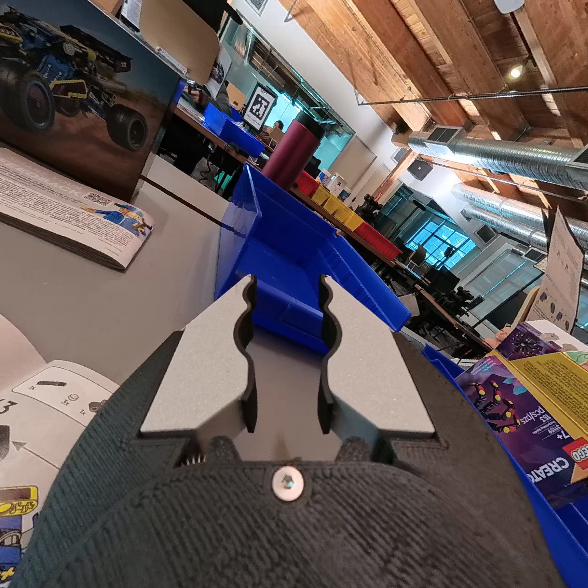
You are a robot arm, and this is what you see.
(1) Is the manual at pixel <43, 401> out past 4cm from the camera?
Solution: Yes
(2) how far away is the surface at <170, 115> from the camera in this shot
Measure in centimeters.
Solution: 27.6cm
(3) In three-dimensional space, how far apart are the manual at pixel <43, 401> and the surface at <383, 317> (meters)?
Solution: 0.310m
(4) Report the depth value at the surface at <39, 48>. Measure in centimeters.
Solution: 21.4cm
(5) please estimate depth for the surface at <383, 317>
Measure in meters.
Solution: 0.329m
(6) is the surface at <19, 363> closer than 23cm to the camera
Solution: Yes
